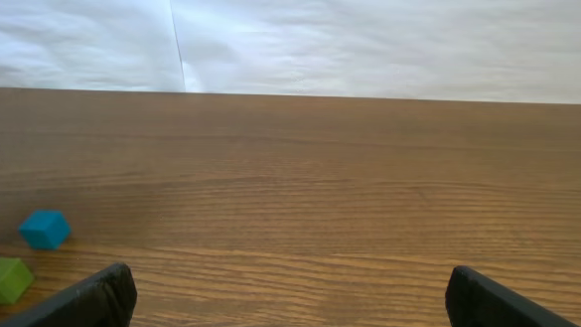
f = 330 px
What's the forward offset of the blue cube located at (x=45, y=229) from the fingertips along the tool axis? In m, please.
0.168 m.
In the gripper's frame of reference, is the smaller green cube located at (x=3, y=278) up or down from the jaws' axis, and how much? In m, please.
It's 0.116 m down.
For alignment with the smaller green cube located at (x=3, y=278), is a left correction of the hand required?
yes
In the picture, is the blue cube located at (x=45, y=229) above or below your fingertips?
The blue cube located at (x=45, y=229) appears above the fingertips in the picture.
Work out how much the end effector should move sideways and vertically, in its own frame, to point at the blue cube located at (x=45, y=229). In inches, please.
The gripper should go 9.1 in left and 4.2 in down.
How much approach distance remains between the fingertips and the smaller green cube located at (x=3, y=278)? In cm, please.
I'd say 11.3 cm.
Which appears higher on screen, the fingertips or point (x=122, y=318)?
In the picture, the fingertips appear higher than point (x=122, y=318).
